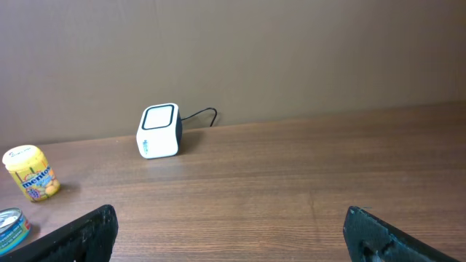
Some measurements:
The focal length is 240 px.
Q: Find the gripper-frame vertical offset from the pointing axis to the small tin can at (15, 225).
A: For the arm to point straight at the small tin can at (15, 225), its up/down shift in the gripper frame is 0.206 metres down.
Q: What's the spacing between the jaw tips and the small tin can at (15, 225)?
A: About 0.426 metres from the small tin can at (15, 225).
